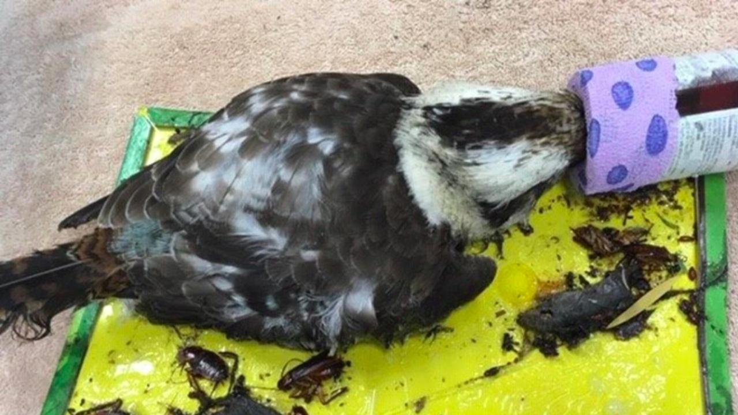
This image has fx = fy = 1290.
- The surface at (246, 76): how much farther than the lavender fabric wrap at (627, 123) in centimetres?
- 13.7 centimeters
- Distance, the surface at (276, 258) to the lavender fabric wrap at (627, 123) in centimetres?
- 17.2 centimeters
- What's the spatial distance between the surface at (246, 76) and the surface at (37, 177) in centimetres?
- 12.9 centimeters
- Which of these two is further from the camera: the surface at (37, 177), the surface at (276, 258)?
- The surface at (37, 177)
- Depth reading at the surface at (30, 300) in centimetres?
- 57.8 centimeters
